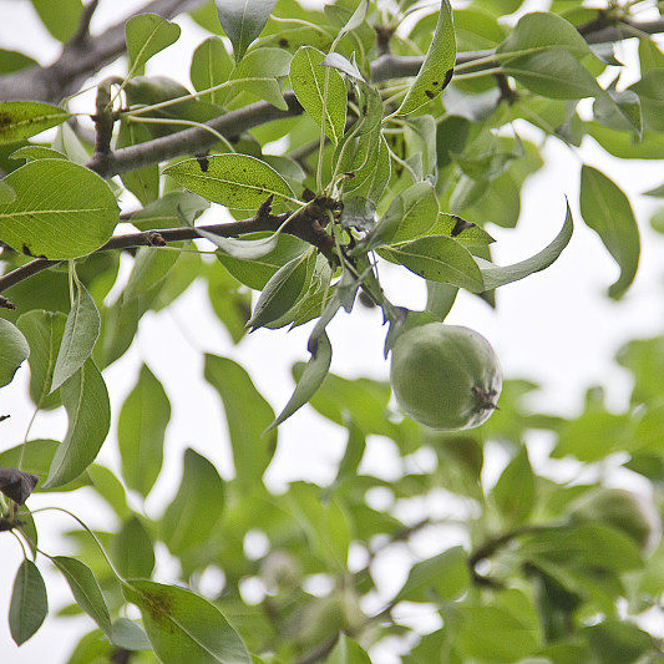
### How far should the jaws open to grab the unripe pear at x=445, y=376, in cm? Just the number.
4.2

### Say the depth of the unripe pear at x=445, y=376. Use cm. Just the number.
41.9

